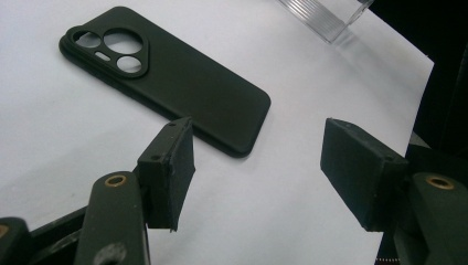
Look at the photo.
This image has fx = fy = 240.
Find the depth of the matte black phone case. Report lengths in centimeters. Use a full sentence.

The depth of the matte black phone case is 19.4 cm.

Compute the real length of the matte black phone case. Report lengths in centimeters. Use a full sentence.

In the real world, the longest dimension of the matte black phone case is about 16.1 cm.

